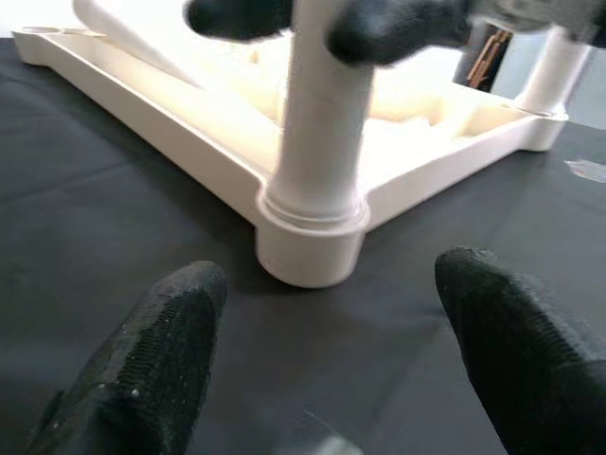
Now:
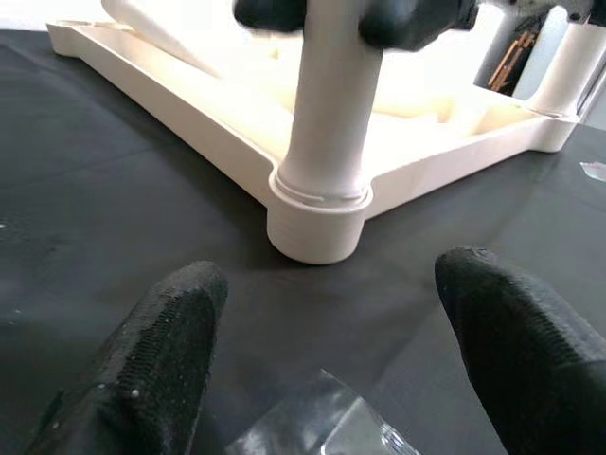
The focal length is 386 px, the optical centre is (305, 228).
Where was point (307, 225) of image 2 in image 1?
[300, 247]
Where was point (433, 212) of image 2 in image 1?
[428, 222]
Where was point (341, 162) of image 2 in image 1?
[335, 180]
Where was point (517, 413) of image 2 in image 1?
on the gripper
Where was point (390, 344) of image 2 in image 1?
[395, 375]
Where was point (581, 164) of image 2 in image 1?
[568, 163]
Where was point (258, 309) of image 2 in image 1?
[252, 343]
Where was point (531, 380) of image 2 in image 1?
on the gripper
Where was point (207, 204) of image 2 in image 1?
[192, 224]
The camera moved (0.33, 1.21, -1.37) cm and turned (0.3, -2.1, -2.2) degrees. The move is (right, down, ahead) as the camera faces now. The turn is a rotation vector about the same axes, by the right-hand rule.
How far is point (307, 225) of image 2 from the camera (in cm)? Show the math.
Same point in image 1: (300, 247)
Lens distortion: small
With the camera's turn undone = (300, 247) rotated by (-0.3, 2.1, 2.2) degrees = (313, 249)
Parallax in y = 249 − 225 = 24 px
Pixels from centre = 249 − 228 = 21 px
Depth = (focal length × move down − pixels from centre × move ahead) / parallax = (386 × 1.21 − 21 × (-1.37)) / 24 = (467.06 − (-28.77)) / 24 = 495.83 / 24 = 20.7 cm
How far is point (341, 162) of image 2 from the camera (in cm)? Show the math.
Same point in image 1: (335, 180)
Lens distortion: small
With the camera's turn undone = (335, 180) rotated by (-0.3, 2.1, 2.2) degrees = (351, 183)
Parallax in y = 183 − 162 = 21 px
Pixels from centre = 183 − 228 = -45 px
Depth = (focal length × move down − pixels from centre × move ahead) / parallax = (386 × 1.21 − (-45) × (-1.37)) / 21 = (467.06 − 61.65) / 21 = 405.41 / 21 = 19.3 cm
